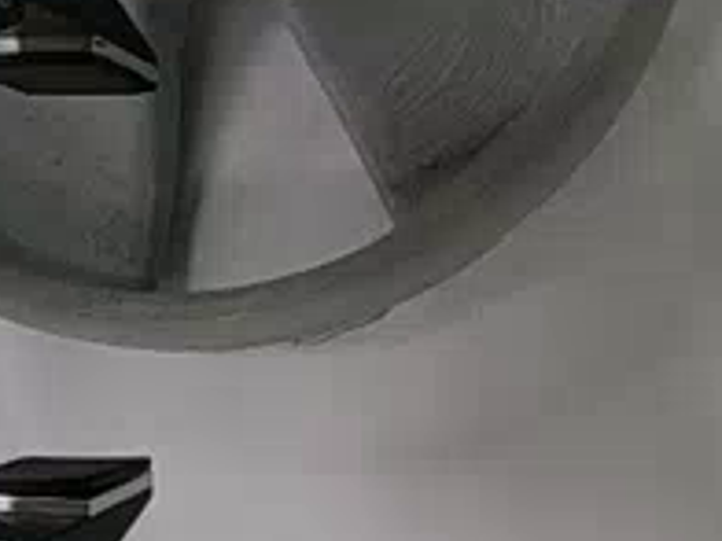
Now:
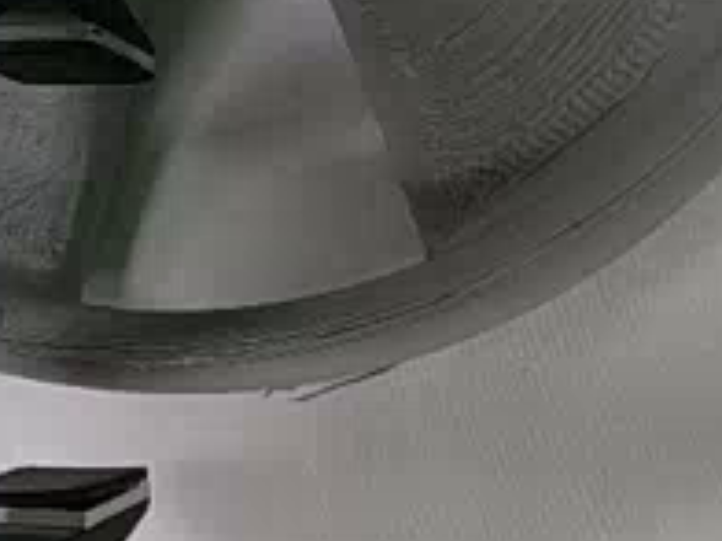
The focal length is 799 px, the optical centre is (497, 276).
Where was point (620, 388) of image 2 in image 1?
[552, 316]
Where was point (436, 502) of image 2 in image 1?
[425, 416]
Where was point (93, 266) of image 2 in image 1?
[160, 271]
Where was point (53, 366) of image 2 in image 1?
[139, 334]
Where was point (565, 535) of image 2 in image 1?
[522, 430]
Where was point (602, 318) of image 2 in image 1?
[533, 266]
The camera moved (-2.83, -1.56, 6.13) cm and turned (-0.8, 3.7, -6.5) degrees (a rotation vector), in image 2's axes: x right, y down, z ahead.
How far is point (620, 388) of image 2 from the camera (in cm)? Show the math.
Same point in image 1: (552, 316)
Lens distortion: small
Without the rotation = (552, 316) rotated by (0.8, -3.7, 6.5) degrees = (496, 308)
Disparity in x = 496 − 620 = -124 px
Pixels from centre = 496 − 497 = -1 px
Depth = (focal length × move right − pixels from centre × move ahead) / disparity = (799 × (-2.83) − (-1) × 6.13) / (-124) = (-2261.17 − (-6.13)) / (-124) = -2255.04 / (-124) = 18.2 cm
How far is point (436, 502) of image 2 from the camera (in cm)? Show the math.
Same point in image 1: (425, 416)
Lens distortion: small
Without the rotation = (425, 416) rotated by (0.8, -3.7, 6.5) degrees = (358, 394)
Disparity in y = 394 − 502 = -108 px
Pixels from centre = 394 − 276 = 118 px
Depth = (focal length × move down − pixels from centre × move ahead) / disparity = (799 × (-1.56) − 118 × 6.13) / (-108) = (-1246.44 − 723.34) / (-108) = -1969.78 / (-108) = 18.2 cm
